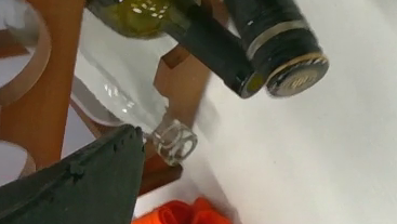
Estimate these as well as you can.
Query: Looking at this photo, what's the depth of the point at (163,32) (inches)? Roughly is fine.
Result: Roughly 13 in.
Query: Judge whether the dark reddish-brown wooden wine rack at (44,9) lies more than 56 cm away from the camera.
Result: no
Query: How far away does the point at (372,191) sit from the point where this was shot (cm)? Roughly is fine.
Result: 28 cm or so.
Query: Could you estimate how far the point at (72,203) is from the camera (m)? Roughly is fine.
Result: Estimated at 0.11 m.
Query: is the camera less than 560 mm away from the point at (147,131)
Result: yes
